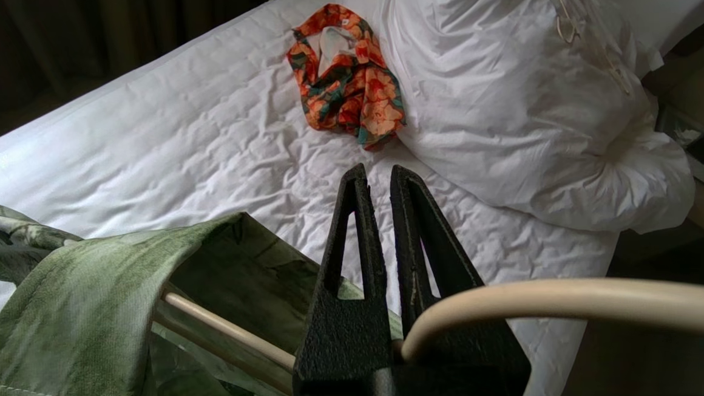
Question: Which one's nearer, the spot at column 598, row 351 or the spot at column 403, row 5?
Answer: The spot at column 403, row 5.

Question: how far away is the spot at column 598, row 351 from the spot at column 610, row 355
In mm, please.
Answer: ~54 mm.

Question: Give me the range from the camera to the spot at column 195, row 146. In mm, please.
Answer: ~842 mm.

